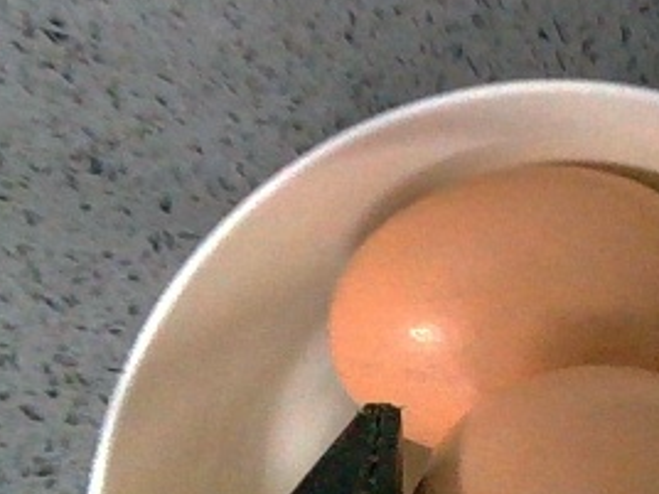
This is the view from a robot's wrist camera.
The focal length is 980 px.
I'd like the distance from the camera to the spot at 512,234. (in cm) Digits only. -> 12.3
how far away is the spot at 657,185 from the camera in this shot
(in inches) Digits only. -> 5.2
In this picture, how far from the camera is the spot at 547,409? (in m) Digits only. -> 0.089
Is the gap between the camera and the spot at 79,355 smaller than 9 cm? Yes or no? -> no
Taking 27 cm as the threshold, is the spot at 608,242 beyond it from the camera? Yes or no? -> no
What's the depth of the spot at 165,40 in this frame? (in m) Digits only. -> 0.182
